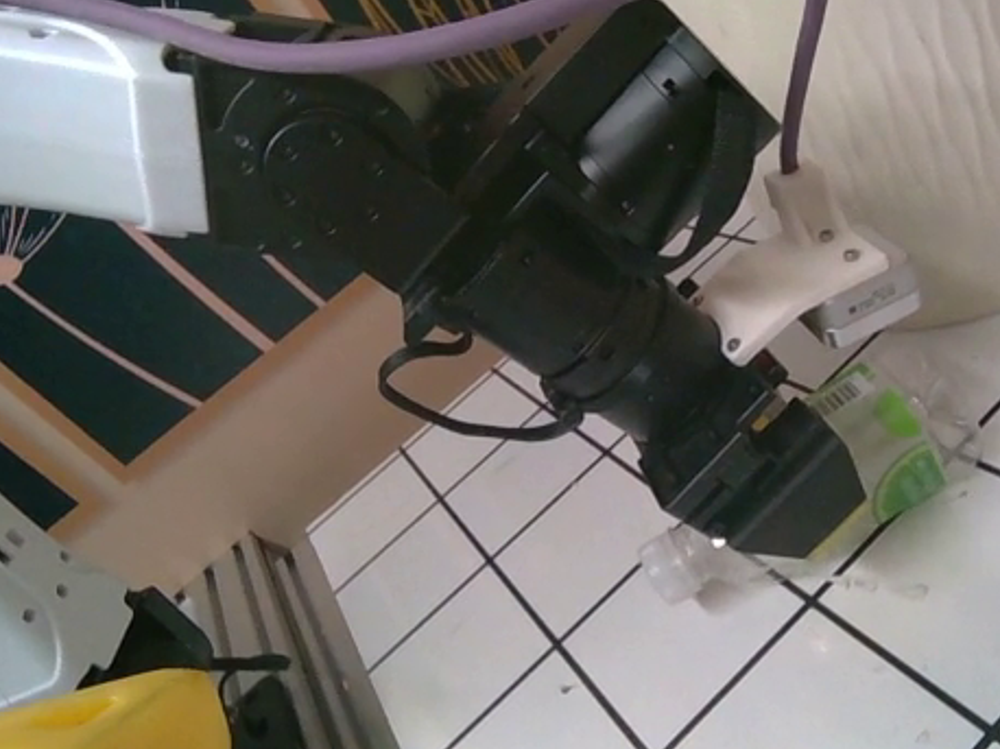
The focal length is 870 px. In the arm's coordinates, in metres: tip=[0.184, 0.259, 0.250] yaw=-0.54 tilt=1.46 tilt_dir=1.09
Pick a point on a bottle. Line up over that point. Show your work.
Bottle: at (898, 415)
Spot straight below the gripper: below the picture
Offset right in the picture: about 0.035 m
Offset up in the picture: about 0.240 m
Picture right, in the arm's axes = (cos(yaw), sin(yaw)) = (cos(-0.54), sin(-0.54)) = (0.858, -0.514)
Picture up, in the arm's axes = (-sin(yaw), cos(yaw)) = (0.514, 0.858)
Move = offset right * picture right + offset up * picture up = 0.035 * (0.858, -0.514) + 0.240 * (0.514, 0.858) = (0.153, 0.188) m
New position = tip + move = (0.184, 0.259) + (0.153, 0.188) = (0.337, 0.447) m
Distance to move = sqrt(0.153^2 + 0.188^2) = 0.242 m
Already lined up (within 0.02 m)? 0.242 >= 0.02, so no
